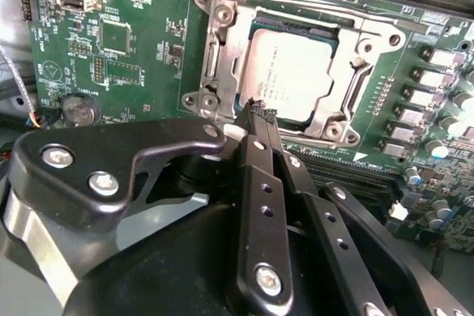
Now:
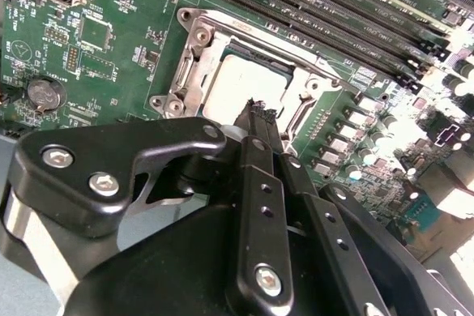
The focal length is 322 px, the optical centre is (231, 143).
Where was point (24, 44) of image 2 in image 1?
[53, 63]
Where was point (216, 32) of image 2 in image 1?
[239, 7]
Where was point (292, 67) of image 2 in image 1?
[336, 30]
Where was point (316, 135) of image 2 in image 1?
[380, 110]
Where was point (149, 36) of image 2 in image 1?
[169, 28]
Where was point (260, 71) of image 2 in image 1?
[297, 43]
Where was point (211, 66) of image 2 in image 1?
[240, 47]
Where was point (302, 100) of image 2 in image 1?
[355, 68]
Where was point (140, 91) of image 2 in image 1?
[171, 91]
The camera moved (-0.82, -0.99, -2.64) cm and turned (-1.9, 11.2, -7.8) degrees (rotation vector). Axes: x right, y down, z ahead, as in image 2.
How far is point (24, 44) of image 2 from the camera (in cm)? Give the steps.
Match in image 1: (53, 63)
Lens distortion: small
With the camera's turn undone = (53, 63) rotated by (1.9, -11.2, 7.8) degrees = (-27, 8)
Shift in x = -27 - 24 = -51 px
Pixels from centre = -27 - 231 = -258 px
Depth = (focal length × move right - pixels from centre × move ahead) / shift = (322 × (-0.82) - (-258) × (-2.64)) / (-51) = (-264.04 - 681.12) / (-51) = -945.16 / (-51) = 18.5 cm
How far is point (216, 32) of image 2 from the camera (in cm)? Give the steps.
Match in image 1: (239, 7)
Lens distortion: small
With the camera's turn undone = (239, 7) rotated by (1.9, -11.2, 7.8) degrees = (195, -9)
Shift in y = -9 - 32 = -41 px
Pixels from centre = -9 - 143 = -152 px
Depth = (focal length × move down - pixels from centre × move ahead) / shift = (322 × (-0.99) - (-152) × (-2.64)) / (-41) = (-318.78 - 401.28) / (-41) = -720.06 / (-41) = 17.6 cm
